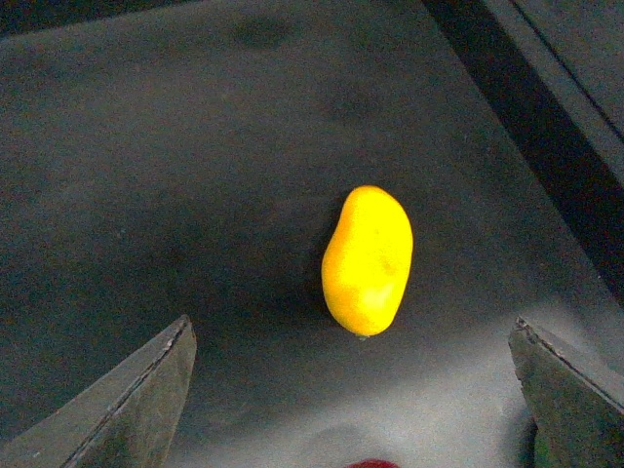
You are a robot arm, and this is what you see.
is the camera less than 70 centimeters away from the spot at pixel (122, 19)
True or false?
true
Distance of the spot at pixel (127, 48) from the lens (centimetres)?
Depth: 41.7 centimeters.
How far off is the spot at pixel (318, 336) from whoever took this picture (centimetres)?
29.4 centimeters from the camera.
